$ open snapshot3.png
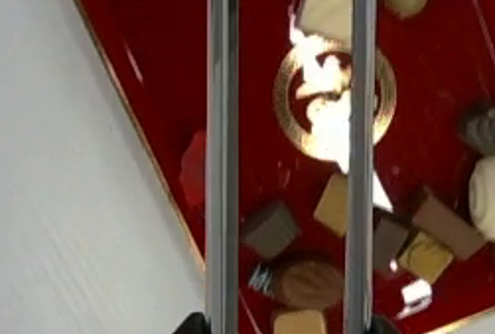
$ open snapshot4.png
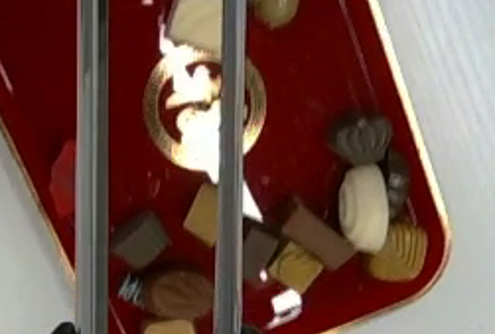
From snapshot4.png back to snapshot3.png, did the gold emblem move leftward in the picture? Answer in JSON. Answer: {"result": "no"}
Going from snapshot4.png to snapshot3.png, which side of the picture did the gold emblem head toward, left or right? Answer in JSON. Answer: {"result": "right"}
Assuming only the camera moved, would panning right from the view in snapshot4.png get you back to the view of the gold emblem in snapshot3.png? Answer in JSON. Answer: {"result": "no"}
